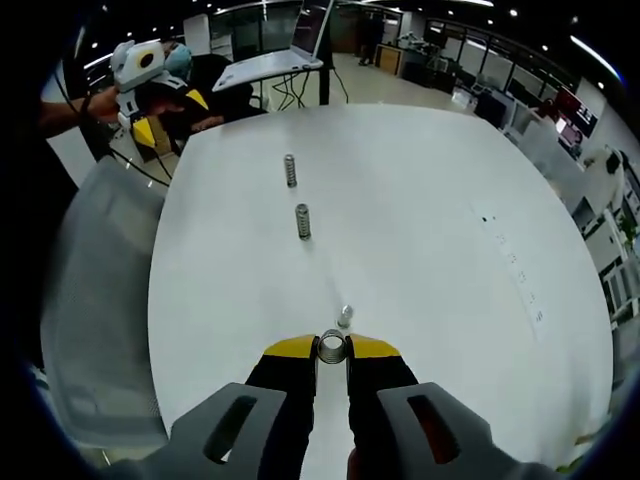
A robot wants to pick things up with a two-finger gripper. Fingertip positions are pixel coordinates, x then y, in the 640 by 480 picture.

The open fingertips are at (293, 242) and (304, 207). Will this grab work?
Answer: Yes

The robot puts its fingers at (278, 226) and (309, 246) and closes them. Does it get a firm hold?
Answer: No

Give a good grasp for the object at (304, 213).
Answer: [[284, 223], [322, 225]]

